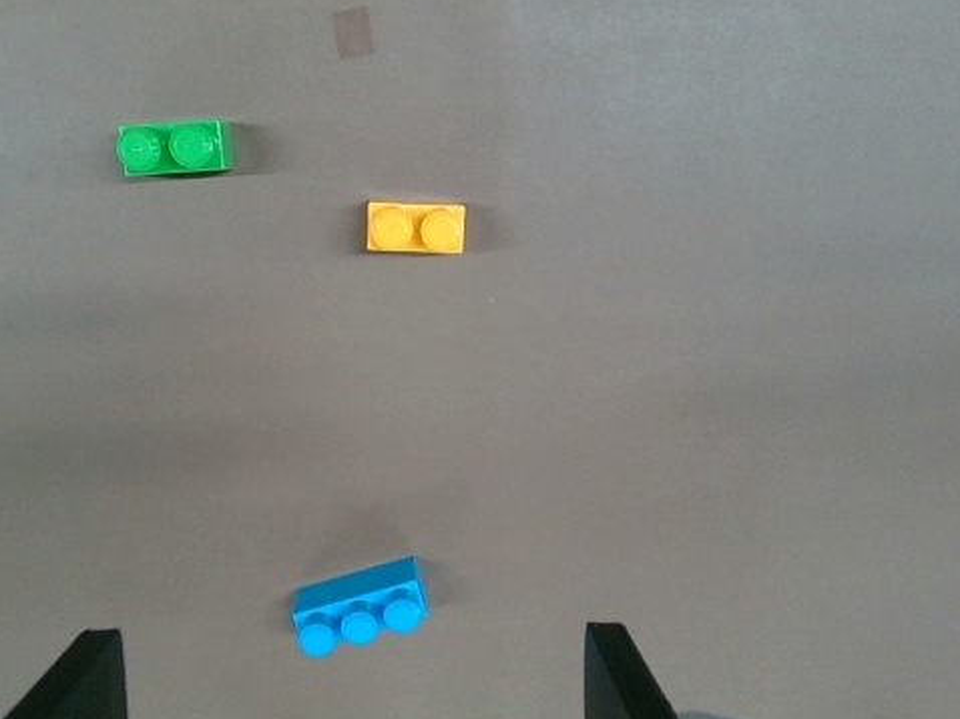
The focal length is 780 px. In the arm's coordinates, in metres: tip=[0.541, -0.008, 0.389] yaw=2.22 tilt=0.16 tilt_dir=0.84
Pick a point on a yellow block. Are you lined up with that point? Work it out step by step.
Yellow block: pixel (398, 227)
Going straight down, the gripper lands at: (375, 297)
Gap right in the image ≈ 0.017 m
Gap up in the image ≈ 0.052 m
Image right, in the arm's axes = (cos(yaw), sin(yaw)) = (cos(2.22), sin(2.22)) = (-0.605, 0.797)
Image up, in the arm's axes = (-sin(yaw), cos(yaw)) = (-0.797, -0.605)
Move = gap right × image right + gap up × image up = 0.017 × (-0.605, 0.797) + 0.052 × (-0.797, -0.605) = (-0.052, -0.018) m
New position = tip + move = (0.541, -0.008) + (-0.052, -0.018) = (0.489, -0.026) m
Length of the move = √((-0.052)² + (-0.018)²) = 0.055 m
Lined up (within 0.02 m)? 0.055 ≥ 0.02, so no
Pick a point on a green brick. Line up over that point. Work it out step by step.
Green brick: pixel (175, 147)
Going straight down, the gripper lands at: (375, 297)
Gap right in the image ≈ -0.118 m
Gap up in the image ≈ 0.106 m
Image right, in the arm's axes = (cos(yaw), sin(yaw)) = (cos(2.22), sin(2.22)) = (-0.605, 0.797)
Image up, in the arm's axes = (-sin(yaw), cos(yaw)) = (-0.797, -0.605)
Move = gap right × image right + gap up × image up = -0.118 × (-0.605, 0.797) + 0.106 × (-0.797, -0.605) = (-0.013, -0.158) m
New position = tip + move = (0.541, -0.008) + (-0.013, -0.158) = (0.528, -0.166) m
Length of the move = √((-0.013)² + (-0.158)²) = 0.159 m
Lined up already (within 0.02 m)? 0.159 ≥ 0.02, so no
